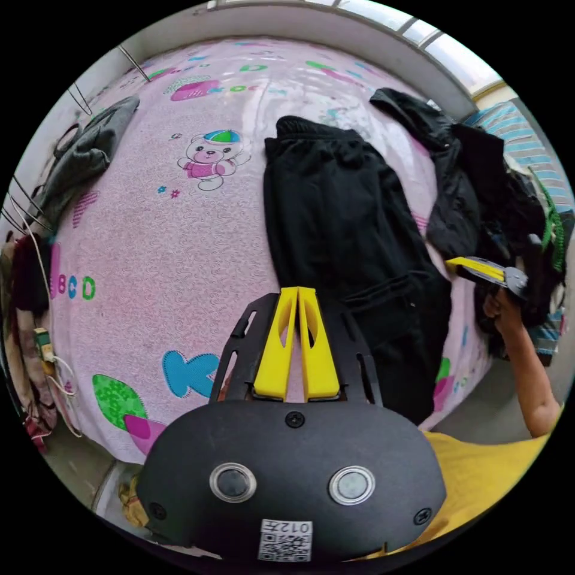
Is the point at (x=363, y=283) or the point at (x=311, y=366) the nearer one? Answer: The point at (x=311, y=366) is the nearer one.
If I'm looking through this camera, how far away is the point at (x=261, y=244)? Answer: That's 8 inches.
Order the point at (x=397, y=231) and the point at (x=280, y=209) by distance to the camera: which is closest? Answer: The point at (x=280, y=209) is closer.
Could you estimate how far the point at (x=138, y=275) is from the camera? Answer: Estimated at 7 inches.
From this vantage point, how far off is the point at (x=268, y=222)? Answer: Roughly 8 inches from the viewpoint.
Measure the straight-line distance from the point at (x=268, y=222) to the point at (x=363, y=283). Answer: roughly 6 inches
